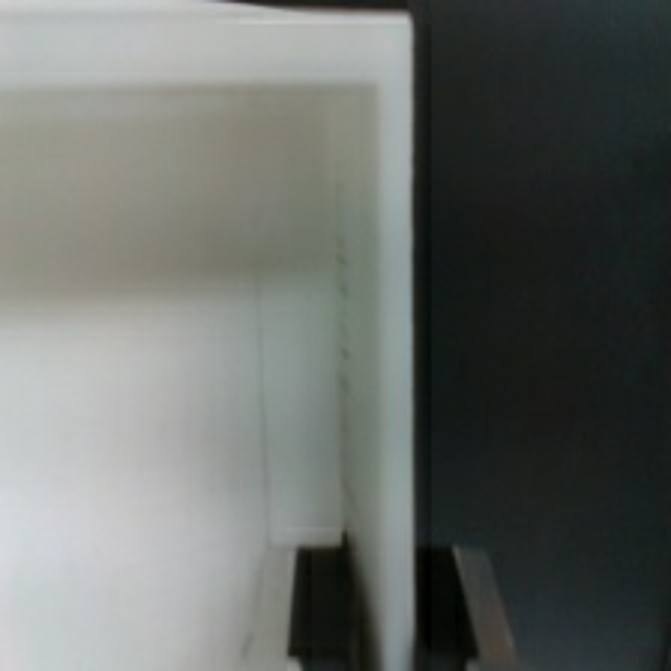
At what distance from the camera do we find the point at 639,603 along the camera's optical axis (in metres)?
0.315

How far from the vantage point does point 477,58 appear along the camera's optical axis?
0.228m

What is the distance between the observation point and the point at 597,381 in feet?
0.921

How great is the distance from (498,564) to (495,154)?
124 millimetres

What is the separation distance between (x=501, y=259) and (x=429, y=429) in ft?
0.206

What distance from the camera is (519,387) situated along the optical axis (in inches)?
10.07

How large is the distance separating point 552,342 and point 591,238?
0.042 m

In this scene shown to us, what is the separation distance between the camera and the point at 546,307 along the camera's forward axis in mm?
259

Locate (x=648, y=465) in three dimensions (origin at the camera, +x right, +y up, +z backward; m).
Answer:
(0.200, -0.050, -0.308)

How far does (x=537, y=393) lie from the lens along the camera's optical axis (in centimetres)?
26.1

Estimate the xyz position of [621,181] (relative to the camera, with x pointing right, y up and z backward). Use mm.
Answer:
(164, 49, -276)

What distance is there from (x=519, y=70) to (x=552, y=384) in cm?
9.9

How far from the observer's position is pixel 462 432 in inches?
9.52

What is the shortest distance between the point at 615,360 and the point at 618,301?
2.0cm

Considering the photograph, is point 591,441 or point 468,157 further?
point 591,441

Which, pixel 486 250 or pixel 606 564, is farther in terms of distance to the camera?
pixel 606 564

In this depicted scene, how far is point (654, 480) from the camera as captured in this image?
12.26 inches

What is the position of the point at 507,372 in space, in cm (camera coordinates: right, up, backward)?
(8.9, -1.3, -25.1)

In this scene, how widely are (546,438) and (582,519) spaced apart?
4.5 cm

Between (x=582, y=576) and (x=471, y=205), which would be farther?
(x=582, y=576)

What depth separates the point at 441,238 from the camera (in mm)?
227
